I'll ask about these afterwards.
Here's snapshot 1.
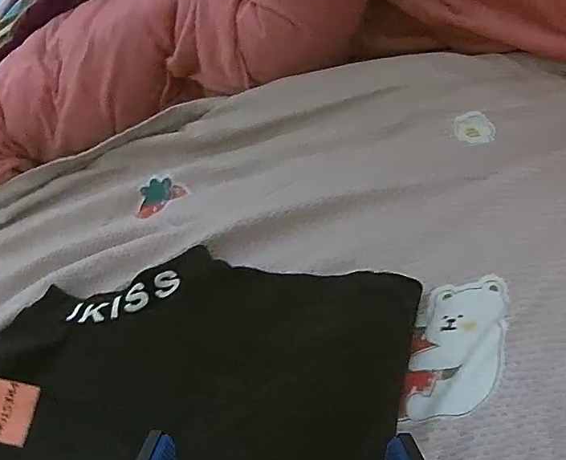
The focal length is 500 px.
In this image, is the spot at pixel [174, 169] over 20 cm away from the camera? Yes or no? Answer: yes
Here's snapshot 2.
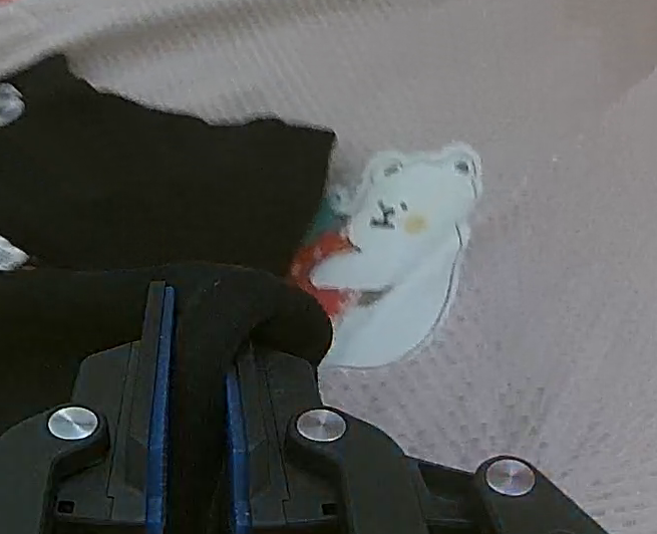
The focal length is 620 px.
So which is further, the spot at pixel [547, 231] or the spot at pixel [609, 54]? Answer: the spot at pixel [609, 54]
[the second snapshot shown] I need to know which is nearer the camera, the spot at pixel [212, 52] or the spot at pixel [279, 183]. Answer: the spot at pixel [279, 183]
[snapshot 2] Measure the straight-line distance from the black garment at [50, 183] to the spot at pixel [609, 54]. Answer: 23.9 cm
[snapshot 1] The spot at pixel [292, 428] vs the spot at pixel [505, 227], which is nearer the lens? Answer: the spot at pixel [292, 428]
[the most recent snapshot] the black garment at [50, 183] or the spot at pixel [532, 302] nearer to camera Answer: the spot at pixel [532, 302]
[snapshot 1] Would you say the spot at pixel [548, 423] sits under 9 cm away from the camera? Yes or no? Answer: no
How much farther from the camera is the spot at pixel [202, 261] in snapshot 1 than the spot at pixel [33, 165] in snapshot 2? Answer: 10.0 cm
